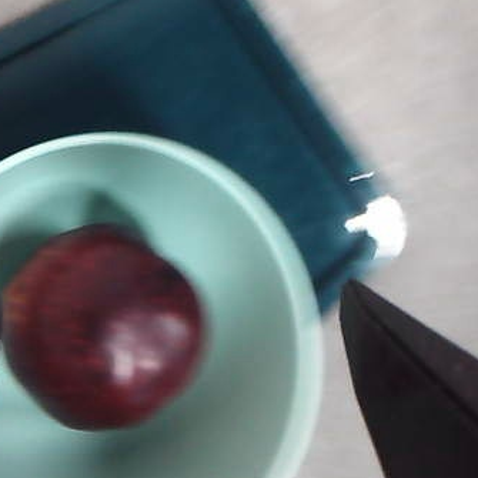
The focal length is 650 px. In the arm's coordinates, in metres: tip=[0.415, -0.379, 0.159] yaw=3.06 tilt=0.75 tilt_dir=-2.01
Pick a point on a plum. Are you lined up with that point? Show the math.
Plum: pixel (103, 324)
Spot straight below the gripper: (110, 324)
Error right in the picture ≈ -0.002 m
Error up in the picture ≈ 0.000 m
Picture right, in the arm's axes = (cos(yaw), sin(yaw)) = (cos(3.06), sin(3.06)) = (-0.997, 0.082)
Picture up, in the arm's axes = (-sin(yaw), cos(yaw)) = (-0.082, -0.997)
Move = error right × picture right + error up × picture up = -0.002 × (-0.997, 0.082) + 0.000 × (-0.082, -0.997) = (0.002, 0.000) m
Goal = tip + move = (0.415, -0.379) + (0.002, 0.000) = (0.417, -0.379) m
Length of the move = √(0.002² + 0.000²) = 0.002 m
Lined up (within 0.02 m)? 0.002 < 0.02, so yes
